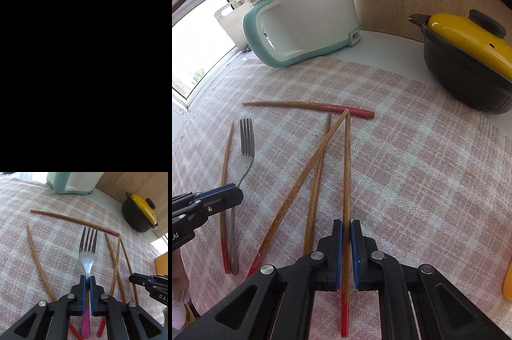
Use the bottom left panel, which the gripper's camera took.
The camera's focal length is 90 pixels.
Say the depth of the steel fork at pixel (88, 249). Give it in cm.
14.2cm

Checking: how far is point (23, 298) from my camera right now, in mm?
97mm

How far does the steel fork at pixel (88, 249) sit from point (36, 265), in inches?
3.3in

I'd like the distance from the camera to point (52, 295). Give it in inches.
4.6in

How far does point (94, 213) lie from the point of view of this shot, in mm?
216mm

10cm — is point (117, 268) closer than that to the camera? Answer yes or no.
No

